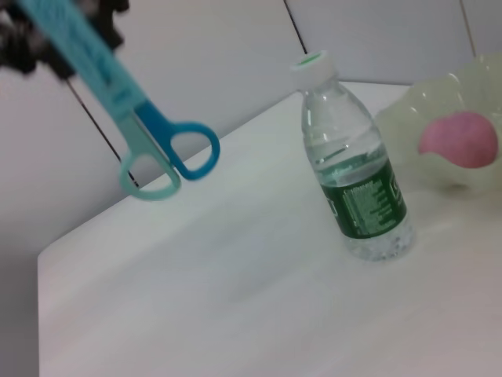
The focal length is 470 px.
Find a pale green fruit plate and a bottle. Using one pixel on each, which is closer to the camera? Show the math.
Pale green fruit plate: at (423, 110), depth: about 54.2 cm
Bottle: at (351, 160), depth: about 36.3 cm
Compare the depths: 36.3 < 54.2
Closer to the camera: bottle
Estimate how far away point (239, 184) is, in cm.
67.9
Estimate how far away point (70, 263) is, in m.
0.708
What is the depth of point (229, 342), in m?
0.408
